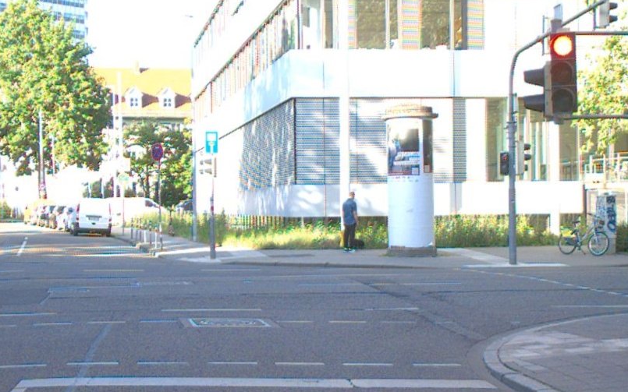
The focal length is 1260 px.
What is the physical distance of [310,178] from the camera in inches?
1858

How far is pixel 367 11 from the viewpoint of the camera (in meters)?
52.6

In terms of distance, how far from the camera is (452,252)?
3715 centimetres

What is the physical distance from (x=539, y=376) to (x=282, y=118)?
39.2m

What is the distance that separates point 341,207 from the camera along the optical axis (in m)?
47.3

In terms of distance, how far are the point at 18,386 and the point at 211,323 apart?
18.3 ft

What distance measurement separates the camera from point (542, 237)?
41.5 metres

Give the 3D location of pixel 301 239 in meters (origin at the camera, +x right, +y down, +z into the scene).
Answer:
(-0.42, 1.35, 41.11)

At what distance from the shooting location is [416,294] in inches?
843

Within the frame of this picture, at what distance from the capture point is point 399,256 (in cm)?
3578

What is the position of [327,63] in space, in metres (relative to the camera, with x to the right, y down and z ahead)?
(0.49, -4.72, 47.24)

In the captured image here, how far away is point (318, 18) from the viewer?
1896 inches

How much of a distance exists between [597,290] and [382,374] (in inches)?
436

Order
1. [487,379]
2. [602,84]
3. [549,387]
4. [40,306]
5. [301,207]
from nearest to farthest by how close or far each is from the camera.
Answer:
[549,387], [487,379], [40,306], [602,84], [301,207]

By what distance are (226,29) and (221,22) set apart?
271 cm

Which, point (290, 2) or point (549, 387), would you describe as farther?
point (290, 2)

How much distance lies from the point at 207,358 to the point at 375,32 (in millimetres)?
40596

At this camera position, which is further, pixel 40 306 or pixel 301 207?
pixel 301 207

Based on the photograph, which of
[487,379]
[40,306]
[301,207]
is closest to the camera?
[487,379]

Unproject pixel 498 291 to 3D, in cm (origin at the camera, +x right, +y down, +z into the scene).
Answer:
(317, 158, 2188)

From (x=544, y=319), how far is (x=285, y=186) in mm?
31934

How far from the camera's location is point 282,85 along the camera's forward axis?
49518mm

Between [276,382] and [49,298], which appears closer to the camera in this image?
[276,382]
